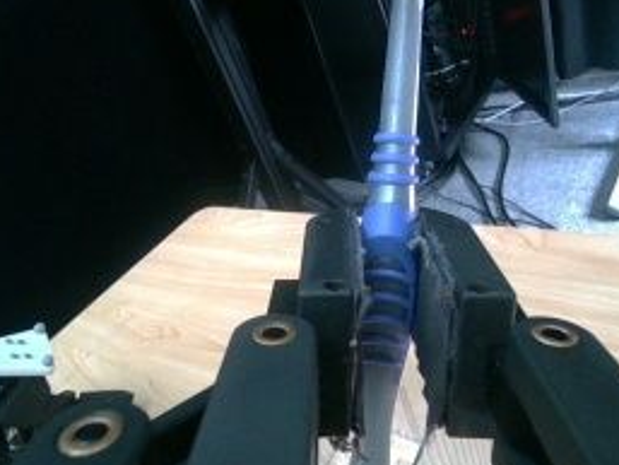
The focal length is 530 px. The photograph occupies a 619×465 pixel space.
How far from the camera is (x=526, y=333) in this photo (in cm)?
7.0

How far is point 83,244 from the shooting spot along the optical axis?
1.233m

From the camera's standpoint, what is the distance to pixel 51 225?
3.835 feet

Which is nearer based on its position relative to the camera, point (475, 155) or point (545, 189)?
point (545, 189)

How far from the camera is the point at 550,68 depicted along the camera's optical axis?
1.582 m

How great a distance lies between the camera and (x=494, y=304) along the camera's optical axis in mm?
75

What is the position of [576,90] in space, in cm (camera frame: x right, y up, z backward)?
(103.4, 55.0, -197.0)

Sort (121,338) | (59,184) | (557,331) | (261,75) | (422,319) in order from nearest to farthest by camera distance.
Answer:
1. (557,331)
2. (422,319)
3. (121,338)
4. (59,184)
5. (261,75)

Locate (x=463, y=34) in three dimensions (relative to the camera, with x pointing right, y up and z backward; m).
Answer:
(0.565, 0.723, -1.885)

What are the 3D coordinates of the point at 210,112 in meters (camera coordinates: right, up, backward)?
(-0.275, 0.339, -1.482)

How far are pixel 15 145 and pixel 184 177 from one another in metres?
0.431

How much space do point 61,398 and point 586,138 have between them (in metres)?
1.750

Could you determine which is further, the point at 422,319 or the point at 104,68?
the point at 104,68

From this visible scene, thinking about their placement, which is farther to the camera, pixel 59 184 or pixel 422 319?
pixel 59 184

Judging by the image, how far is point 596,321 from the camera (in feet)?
1.124

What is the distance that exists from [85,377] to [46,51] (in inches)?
34.76

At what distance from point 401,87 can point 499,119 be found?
2.053 metres

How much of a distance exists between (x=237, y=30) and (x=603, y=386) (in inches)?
58.68

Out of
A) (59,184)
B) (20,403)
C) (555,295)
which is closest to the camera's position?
(20,403)

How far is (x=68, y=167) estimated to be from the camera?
1185 millimetres

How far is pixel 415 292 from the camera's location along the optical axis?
9.7 cm

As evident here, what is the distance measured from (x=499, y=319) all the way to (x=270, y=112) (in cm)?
153.6

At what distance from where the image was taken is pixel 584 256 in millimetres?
394
